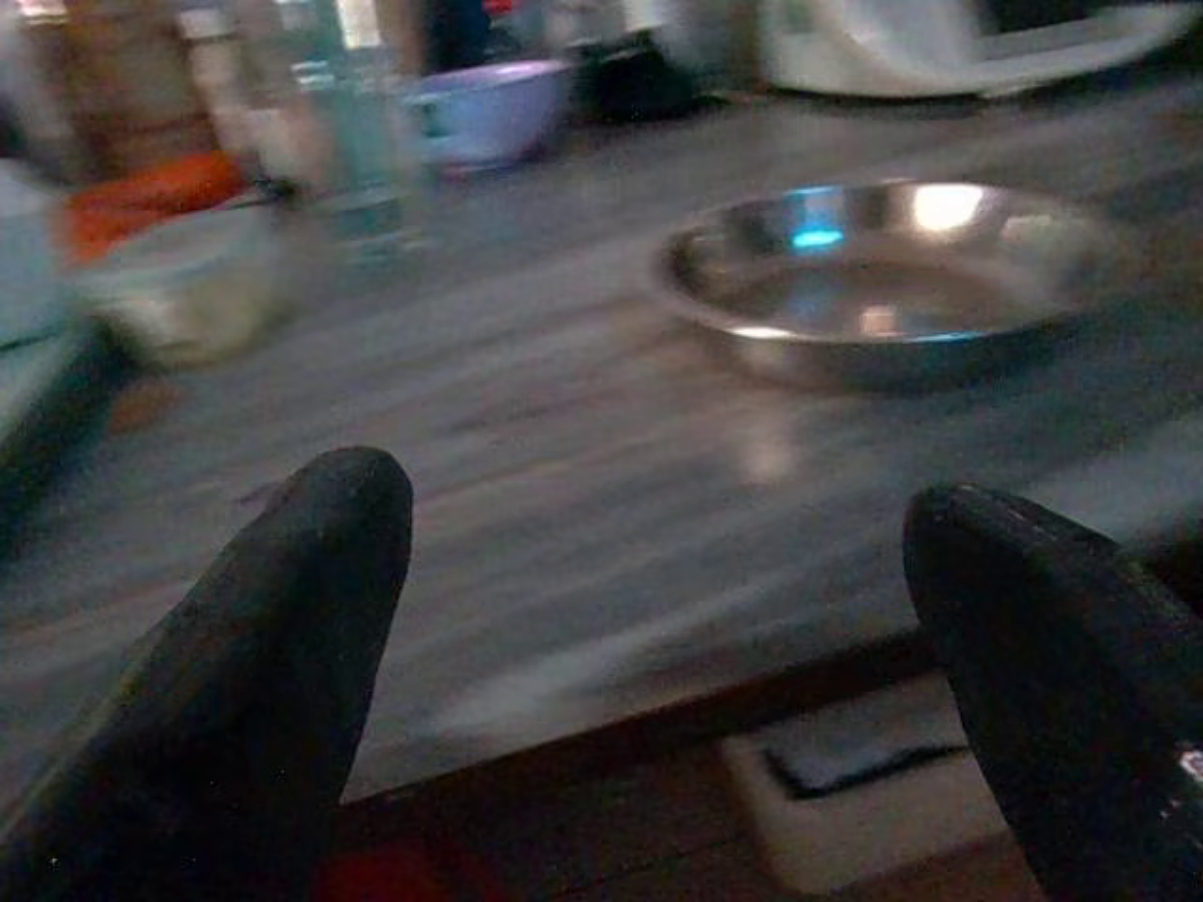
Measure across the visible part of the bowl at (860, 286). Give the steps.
Physical size: about 15.3 cm
Edges: (657, 298), (1141, 271)
Size in pixels = sqrt((1141 - 657)^2 + (298 - 271)^2) = 485 px
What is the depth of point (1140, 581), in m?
0.070
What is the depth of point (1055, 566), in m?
0.073
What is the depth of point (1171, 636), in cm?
6.4
